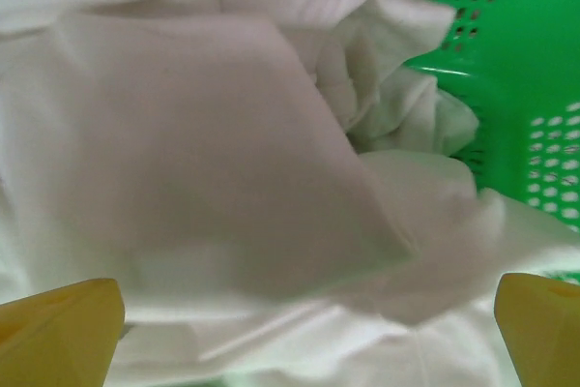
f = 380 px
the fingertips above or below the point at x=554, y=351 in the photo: Above.
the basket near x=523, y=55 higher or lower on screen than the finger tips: Higher.
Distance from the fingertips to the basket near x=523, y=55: 16.6 centimetres.
